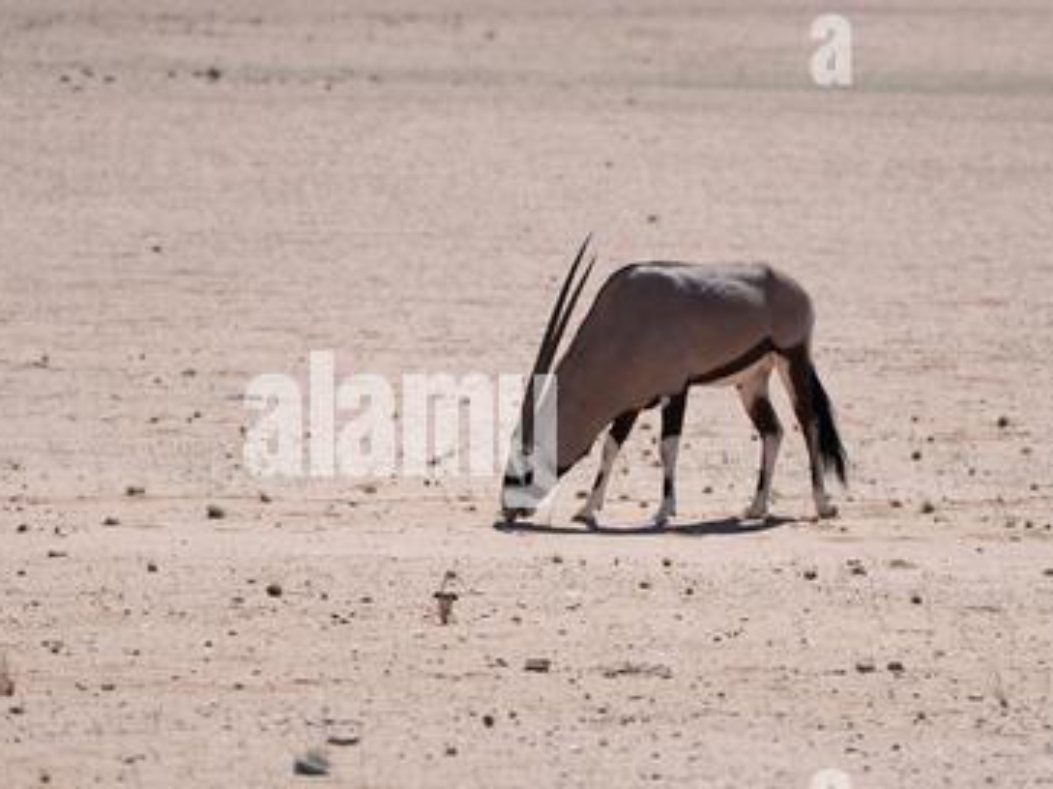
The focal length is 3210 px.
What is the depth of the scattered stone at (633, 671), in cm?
1306.2
